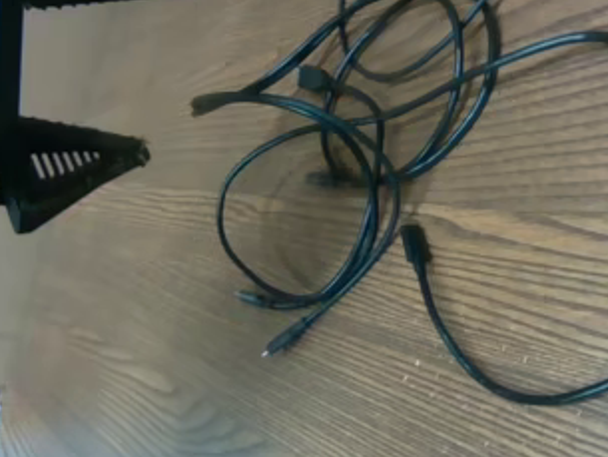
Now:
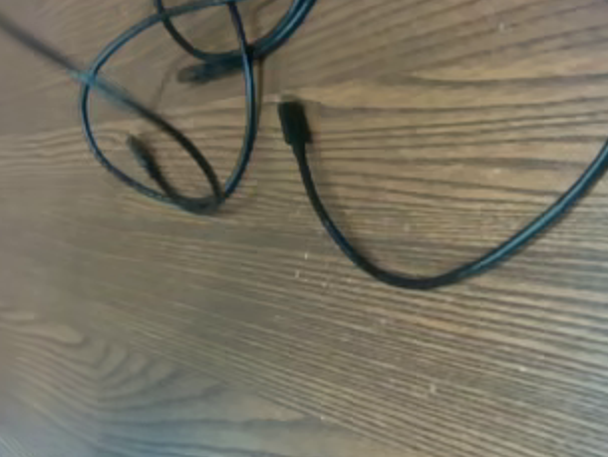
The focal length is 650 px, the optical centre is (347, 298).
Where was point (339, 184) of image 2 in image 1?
[462, 303]
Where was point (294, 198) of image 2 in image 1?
[413, 306]
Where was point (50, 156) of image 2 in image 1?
[174, 212]
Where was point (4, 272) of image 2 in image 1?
[106, 308]
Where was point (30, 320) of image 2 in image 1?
[123, 359]
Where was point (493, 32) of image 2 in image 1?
out of view
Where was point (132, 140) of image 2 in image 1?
[258, 216]
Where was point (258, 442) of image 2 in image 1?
out of view
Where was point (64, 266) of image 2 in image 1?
[168, 316]
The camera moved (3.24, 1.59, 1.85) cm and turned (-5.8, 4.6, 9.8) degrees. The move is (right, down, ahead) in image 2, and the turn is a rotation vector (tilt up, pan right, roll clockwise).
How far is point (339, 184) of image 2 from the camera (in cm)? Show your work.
Same point in image 1: (462, 303)
Lens distortion: small
Without the rotation = (462, 303) rotated by (5.8, -4.6, -9.8) degrees = (403, 222)
Parallax in x = 403 - 339 = 64 px
Pixels from centre = 403 - 347 = 56 px
Depth = (focal length * move right - pixels from centre * move ahead) / parallax = (650 * 3.24 - 56 * 1.85) / 64 = (2106 - 103.6) / 64 = 2002.4 / 64 = 31.3 cm
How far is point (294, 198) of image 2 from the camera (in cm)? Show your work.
Same point in image 1: (413, 306)
Lens distortion: small
Without the rotation = (413, 306) rotated by (5.8, -4.6, -9.8) degrees = (356, 234)
Parallax in x = 356 - 294 = 62 px
Pixels from centre = 356 - 347 = 9 px
Depth = (focal length * move right - pixels from centre * move ahead) / parallax = (650 * 3.24 - 9 * 1.85) / 62 = (2106 - 16.65) / 62 = 2089.35 / 62 = 33.7 cm
